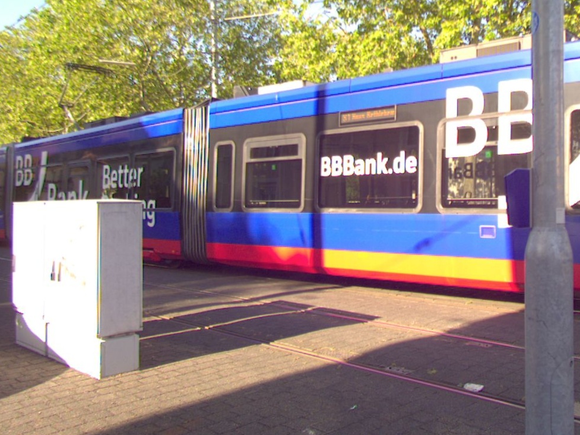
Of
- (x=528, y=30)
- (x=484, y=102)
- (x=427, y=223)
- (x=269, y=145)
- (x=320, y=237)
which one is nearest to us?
(x=528, y=30)

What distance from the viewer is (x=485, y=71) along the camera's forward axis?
7359mm

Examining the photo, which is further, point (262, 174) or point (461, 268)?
point (262, 174)

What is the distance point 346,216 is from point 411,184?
243 centimetres

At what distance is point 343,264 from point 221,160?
3.43 meters

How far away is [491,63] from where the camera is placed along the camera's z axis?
7297 millimetres

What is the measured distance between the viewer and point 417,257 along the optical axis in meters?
8.14

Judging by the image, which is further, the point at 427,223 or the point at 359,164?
the point at 359,164

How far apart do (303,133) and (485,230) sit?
3.57 meters

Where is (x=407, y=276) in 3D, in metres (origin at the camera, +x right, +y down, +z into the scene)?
(1.68, 0.82, 8.32)

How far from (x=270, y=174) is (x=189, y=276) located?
3042 millimetres

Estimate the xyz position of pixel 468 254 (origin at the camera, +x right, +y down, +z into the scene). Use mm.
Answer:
(2348, 475, 7561)

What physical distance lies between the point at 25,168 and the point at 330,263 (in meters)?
13.4

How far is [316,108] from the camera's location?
954 cm

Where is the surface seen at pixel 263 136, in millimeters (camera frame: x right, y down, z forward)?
(-429, -1364, 10374)

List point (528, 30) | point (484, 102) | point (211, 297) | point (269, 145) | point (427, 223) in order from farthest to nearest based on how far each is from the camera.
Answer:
point (211, 297)
point (269, 145)
point (427, 223)
point (484, 102)
point (528, 30)

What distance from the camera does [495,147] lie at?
7.25 m

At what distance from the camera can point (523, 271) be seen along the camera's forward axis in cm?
701

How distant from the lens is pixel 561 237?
21.8 feet

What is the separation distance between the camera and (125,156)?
1402 cm

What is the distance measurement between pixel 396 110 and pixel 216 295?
3.96 metres

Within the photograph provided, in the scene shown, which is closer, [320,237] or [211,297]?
[320,237]

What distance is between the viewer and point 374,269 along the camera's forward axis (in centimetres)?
868
